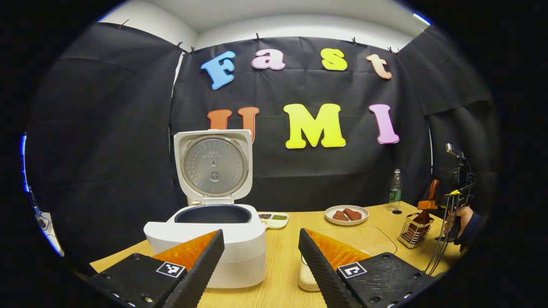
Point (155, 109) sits 0.712 m from the camera.
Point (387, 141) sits 0.736 m from the camera.
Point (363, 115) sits 0.793 m from the camera.
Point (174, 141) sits 0.378 m from the camera.
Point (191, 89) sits 0.863 m from the camera.
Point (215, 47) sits 0.871 m from the camera.
